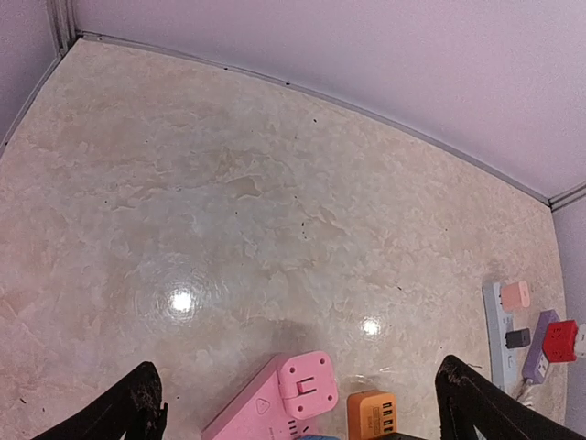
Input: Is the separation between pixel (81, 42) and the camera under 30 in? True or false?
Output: True
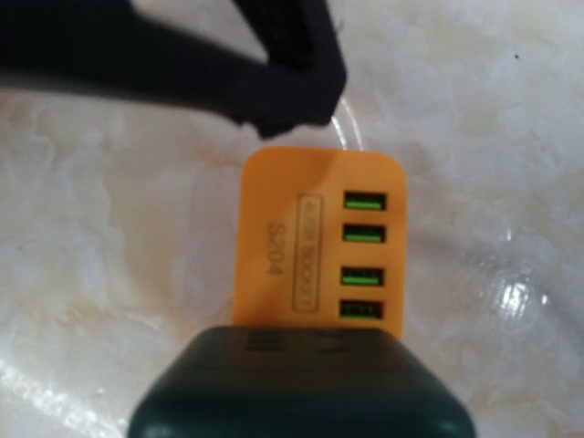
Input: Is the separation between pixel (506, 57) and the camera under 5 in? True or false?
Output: False
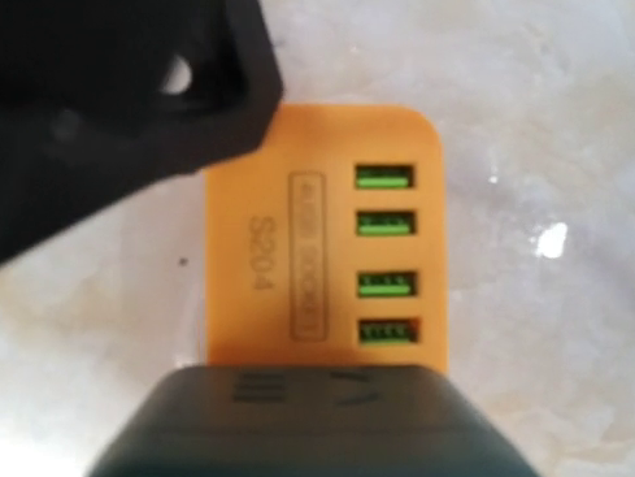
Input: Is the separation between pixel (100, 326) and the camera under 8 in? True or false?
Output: True
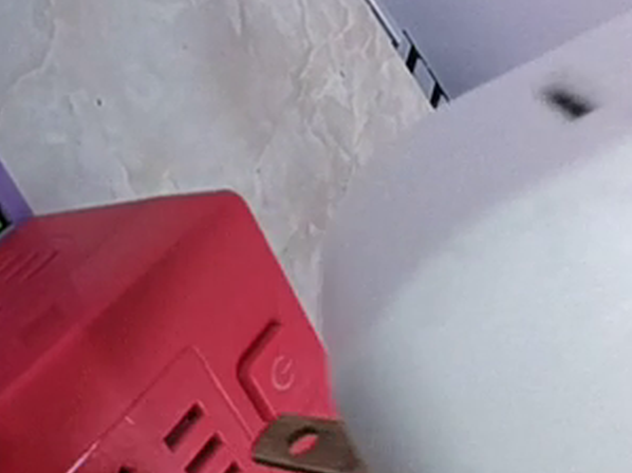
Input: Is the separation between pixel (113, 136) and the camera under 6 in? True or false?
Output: False
